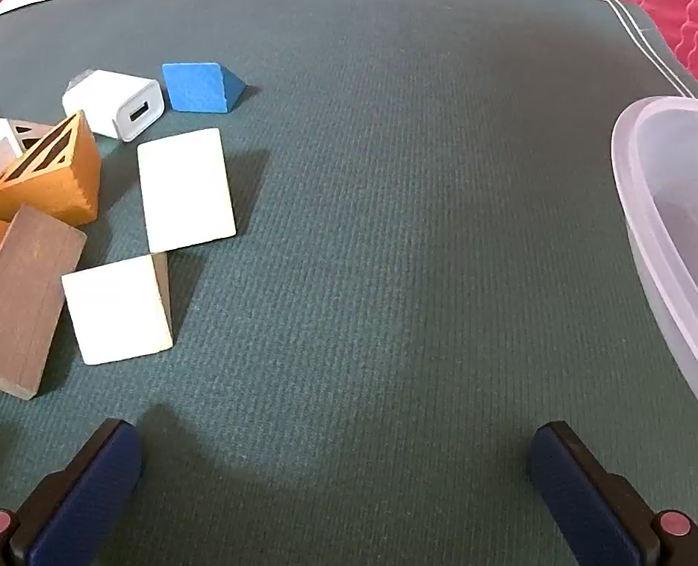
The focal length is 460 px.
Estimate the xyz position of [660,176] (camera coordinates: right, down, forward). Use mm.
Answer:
(141, -48, 169)

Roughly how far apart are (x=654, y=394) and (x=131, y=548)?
15.7cm

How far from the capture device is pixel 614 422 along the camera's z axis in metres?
0.116

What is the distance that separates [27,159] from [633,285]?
23.0 cm

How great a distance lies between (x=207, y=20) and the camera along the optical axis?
0.277 metres

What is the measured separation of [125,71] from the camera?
0.761ft

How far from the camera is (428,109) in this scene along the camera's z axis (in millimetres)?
207

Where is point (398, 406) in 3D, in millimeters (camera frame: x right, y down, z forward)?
(13, 33, 119)

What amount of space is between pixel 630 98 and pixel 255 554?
311 mm

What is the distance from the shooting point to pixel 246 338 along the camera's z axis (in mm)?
129

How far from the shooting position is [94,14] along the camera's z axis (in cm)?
31.0

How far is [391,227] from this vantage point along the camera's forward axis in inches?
6.21

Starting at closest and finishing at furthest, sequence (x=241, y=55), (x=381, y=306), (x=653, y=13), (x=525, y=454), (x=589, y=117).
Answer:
(x=525, y=454)
(x=381, y=306)
(x=589, y=117)
(x=241, y=55)
(x=653, y=13)

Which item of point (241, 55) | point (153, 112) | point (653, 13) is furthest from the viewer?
point (653, 13)

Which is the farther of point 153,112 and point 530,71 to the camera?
point 530,71

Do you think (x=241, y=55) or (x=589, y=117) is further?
(x=241, y=55)

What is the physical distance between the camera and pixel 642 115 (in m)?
0.157

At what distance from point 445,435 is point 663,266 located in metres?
0.078

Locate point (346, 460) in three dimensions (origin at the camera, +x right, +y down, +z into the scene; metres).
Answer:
(-0.001, 0.044, 0.110)

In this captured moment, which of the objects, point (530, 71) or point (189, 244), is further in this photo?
point (530, 71)

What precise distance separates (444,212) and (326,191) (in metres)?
0.044

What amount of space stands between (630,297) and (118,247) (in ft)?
0.603

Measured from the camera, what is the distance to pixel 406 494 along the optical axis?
105mm
